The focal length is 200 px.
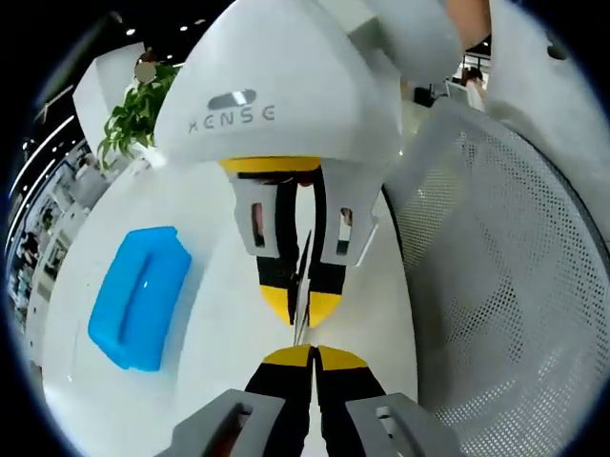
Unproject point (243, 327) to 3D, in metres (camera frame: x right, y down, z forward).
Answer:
(-0.067, 0.075, 0.168)

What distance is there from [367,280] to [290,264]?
92mm

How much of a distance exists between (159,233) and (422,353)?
12.62 inches

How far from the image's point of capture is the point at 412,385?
0.401 feet

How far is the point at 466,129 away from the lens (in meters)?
0.139

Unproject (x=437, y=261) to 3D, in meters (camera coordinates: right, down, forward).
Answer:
(0.123, 0.015, 0.179)

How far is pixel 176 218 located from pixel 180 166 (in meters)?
0.260

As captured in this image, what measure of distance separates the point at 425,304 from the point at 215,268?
23.0cm

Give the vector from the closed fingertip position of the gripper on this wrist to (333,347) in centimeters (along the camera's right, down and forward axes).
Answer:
(1.1, 2.5, 3.7)

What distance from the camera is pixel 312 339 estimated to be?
0.158 metres

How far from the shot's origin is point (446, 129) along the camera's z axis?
164 mm

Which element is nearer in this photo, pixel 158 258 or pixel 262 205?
pixel 262 205

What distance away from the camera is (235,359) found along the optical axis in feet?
0.488

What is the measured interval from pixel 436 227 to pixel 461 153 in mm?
86

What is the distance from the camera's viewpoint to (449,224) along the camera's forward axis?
0.169 m

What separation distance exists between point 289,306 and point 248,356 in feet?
0.222

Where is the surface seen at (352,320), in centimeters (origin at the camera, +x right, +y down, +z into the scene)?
(3.1, 6.4, 16.5)

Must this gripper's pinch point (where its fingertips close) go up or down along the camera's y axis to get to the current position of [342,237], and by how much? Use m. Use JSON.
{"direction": "up", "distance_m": 0.064}

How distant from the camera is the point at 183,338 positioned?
6.30 inches

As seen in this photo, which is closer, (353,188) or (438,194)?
(353,188)

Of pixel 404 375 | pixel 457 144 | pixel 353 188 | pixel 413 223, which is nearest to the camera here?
pixel 353 188

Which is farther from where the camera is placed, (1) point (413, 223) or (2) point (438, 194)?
(1) point (413, 223)

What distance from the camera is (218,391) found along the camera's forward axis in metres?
0.129

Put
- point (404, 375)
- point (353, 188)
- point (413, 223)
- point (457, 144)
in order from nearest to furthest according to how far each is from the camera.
1. point (353, 188)
2. point (404, 375)
3. point (457, 144)
4. point (413, 223)

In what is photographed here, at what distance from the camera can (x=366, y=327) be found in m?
0.160

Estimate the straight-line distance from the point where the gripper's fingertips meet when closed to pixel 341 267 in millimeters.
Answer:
48

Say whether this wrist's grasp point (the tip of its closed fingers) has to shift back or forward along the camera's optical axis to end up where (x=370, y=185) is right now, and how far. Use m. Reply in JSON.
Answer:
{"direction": "back", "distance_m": 0.023}
